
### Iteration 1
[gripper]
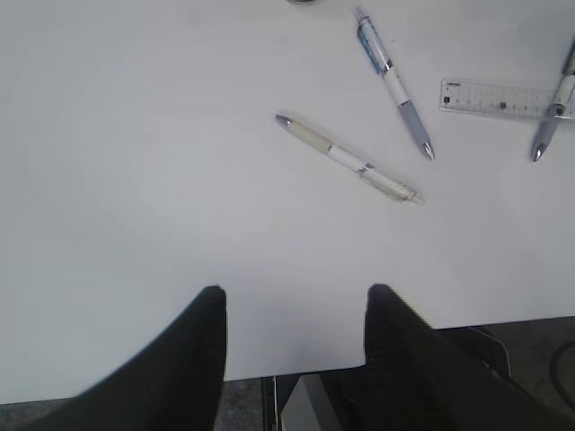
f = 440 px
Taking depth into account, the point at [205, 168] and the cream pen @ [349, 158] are 12.1cm apart.

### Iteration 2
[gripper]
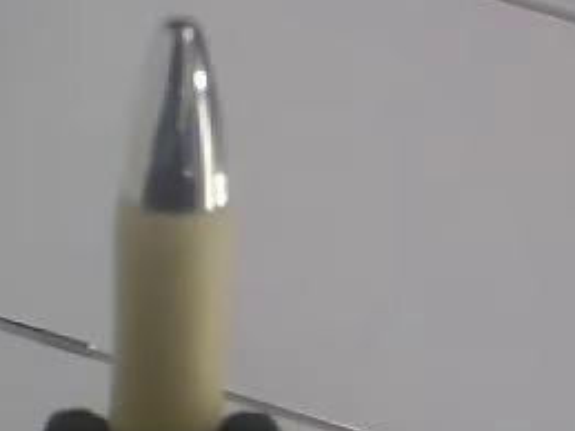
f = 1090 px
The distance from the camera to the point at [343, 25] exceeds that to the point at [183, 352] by 87.3cm.
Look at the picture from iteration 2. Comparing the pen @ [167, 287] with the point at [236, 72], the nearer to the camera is the pen @ [167, 287].

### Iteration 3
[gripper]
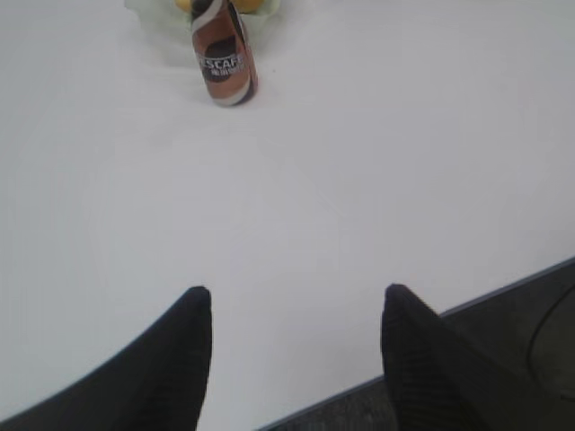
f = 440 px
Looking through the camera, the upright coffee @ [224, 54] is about 44.2cm away.
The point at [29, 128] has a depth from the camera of 51.6cm.
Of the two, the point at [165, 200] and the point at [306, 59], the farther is the point at [306, 59].
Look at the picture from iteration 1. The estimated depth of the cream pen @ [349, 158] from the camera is 37.4cm.
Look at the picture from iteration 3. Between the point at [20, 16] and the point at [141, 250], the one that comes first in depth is the point at [141, 250].
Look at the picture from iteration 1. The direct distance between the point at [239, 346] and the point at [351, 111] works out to 22.0cm.
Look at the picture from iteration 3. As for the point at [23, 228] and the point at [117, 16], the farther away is the point at [117, 16].
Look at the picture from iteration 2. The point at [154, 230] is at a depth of 9.4cm.
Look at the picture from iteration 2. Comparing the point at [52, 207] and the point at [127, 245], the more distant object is the point at [52, 207].
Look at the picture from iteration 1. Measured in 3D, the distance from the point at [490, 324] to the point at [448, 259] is 6.6cm.
